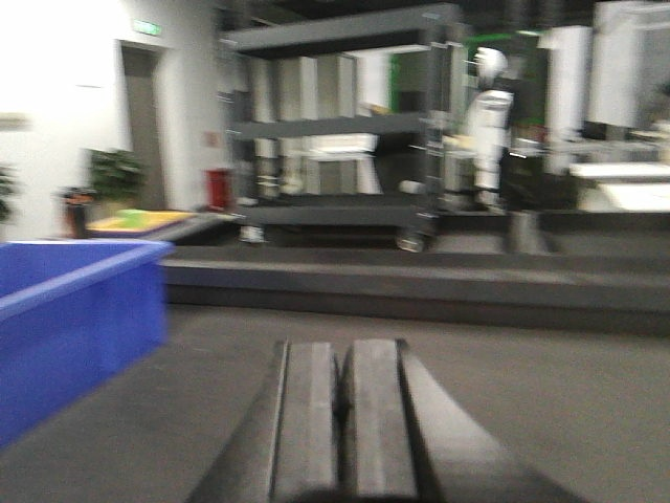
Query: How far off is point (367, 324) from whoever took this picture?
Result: Roughly 91.4 cm.
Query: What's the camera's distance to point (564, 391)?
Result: Around 65.8 cm.
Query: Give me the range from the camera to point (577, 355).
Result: 75.6 cm or so.
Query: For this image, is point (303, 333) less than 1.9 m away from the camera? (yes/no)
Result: yes
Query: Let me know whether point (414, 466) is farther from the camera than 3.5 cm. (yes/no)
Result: yes
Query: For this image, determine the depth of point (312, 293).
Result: Somewhere near 95.7 cm.
